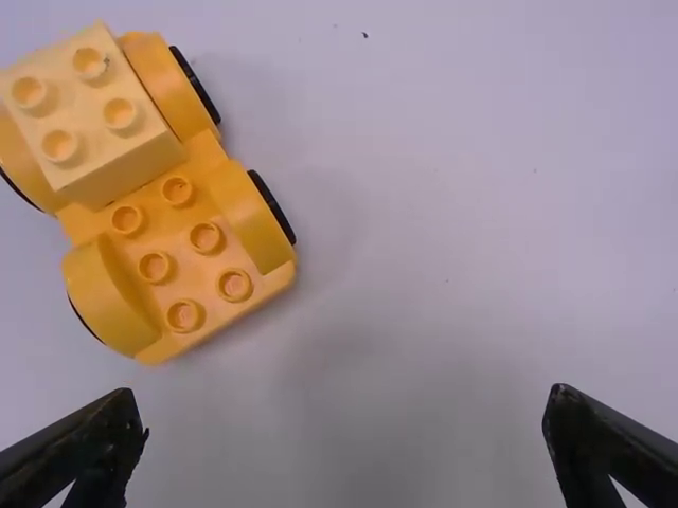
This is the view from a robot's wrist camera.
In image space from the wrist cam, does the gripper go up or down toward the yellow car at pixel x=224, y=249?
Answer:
up
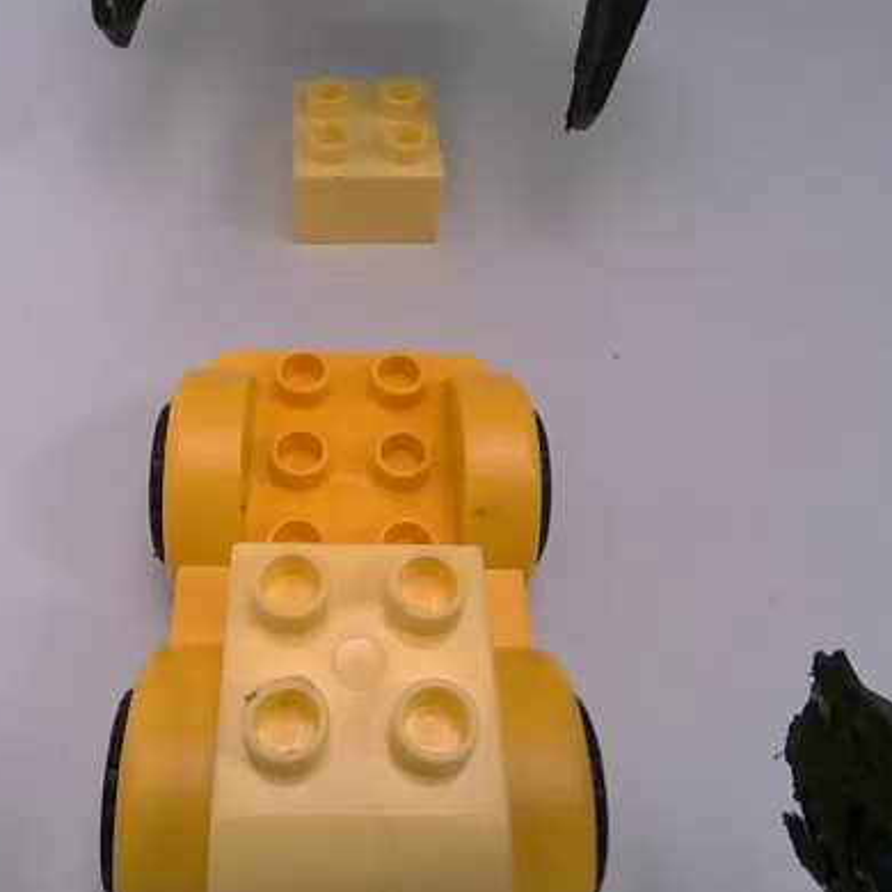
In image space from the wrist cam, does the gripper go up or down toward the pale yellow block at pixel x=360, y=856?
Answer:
down
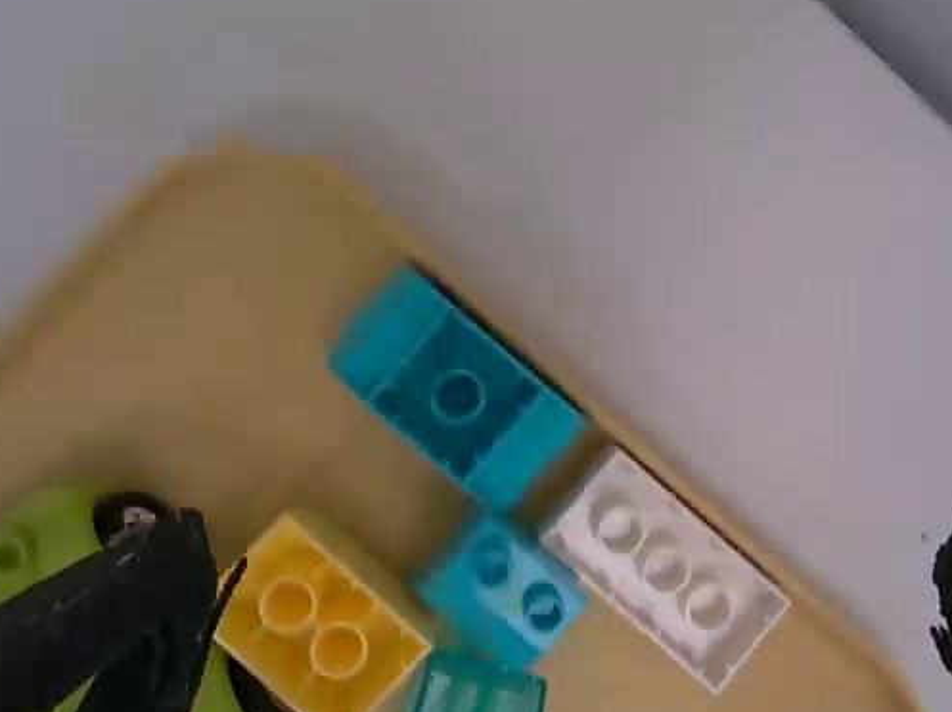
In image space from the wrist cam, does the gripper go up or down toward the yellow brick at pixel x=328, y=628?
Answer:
down
